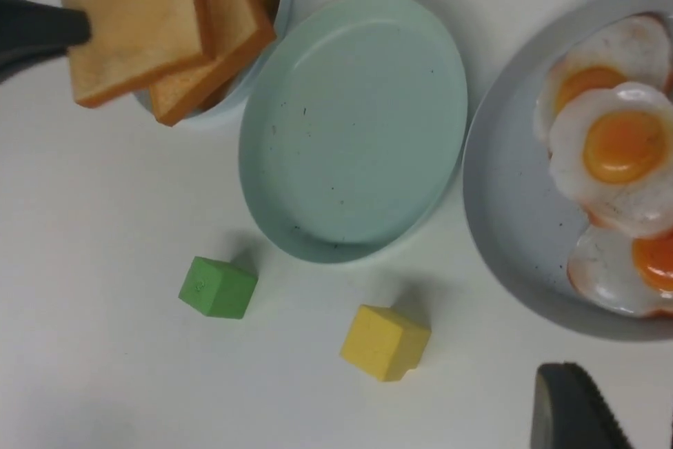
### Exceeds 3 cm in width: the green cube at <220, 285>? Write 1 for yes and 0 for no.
1

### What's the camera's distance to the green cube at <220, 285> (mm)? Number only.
445

